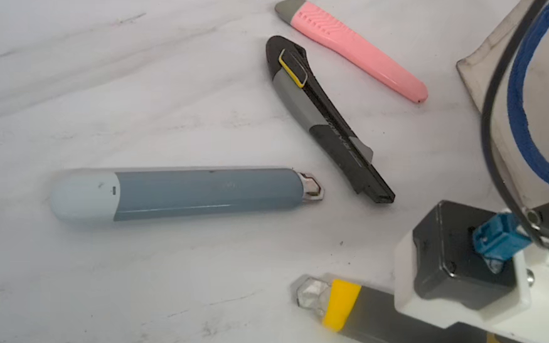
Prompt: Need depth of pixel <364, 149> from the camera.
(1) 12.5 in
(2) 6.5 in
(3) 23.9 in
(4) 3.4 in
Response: (1) 12.5 in

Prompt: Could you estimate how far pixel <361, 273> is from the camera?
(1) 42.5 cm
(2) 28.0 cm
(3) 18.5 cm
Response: (2) 28.0 cm

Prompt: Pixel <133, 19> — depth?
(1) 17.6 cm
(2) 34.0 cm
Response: (2) 34.0 cm

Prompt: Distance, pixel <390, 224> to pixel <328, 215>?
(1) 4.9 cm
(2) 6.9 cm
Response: (1) 4.9 cm

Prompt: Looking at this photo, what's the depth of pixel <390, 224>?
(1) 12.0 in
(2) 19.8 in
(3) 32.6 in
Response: (1) 12.0 in

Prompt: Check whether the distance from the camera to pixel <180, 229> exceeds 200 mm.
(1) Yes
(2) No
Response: (1) Yes

